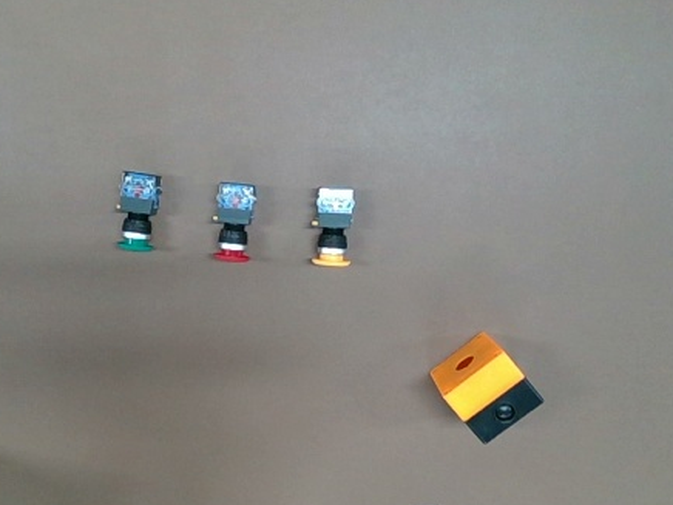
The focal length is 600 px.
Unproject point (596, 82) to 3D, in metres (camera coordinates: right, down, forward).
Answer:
(0.246, -0.161, 0.609)

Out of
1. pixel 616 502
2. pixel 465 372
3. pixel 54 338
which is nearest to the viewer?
pixel 465 372

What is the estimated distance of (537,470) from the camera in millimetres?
665

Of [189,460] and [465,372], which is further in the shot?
[189,460]

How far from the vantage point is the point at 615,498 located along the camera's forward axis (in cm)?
67.2

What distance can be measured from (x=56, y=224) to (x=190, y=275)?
0.499 feet

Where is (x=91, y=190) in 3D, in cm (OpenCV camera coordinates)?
(-25.5, -6.5, 60.6)

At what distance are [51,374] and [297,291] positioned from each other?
291 mm

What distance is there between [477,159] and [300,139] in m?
0.177

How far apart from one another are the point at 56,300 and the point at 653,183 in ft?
2.050

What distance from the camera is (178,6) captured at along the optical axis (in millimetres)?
585

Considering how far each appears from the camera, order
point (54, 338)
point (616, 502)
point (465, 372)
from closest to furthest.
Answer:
point (465, 372), point (54, 338), point (616, 502)

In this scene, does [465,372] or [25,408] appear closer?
[465,372]

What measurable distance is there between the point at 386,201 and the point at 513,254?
0.140 m

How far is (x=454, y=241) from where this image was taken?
2.054ft

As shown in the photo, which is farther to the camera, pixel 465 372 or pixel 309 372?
pixel 309 372

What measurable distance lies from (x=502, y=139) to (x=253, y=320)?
0.309 metres

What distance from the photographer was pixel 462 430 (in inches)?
25.79

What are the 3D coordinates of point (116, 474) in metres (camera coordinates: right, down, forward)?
(-0.253, 0.256, 0.650)

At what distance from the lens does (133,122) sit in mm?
599

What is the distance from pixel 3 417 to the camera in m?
0.635

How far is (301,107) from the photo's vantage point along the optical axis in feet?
1.976

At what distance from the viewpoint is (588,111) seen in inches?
24.12
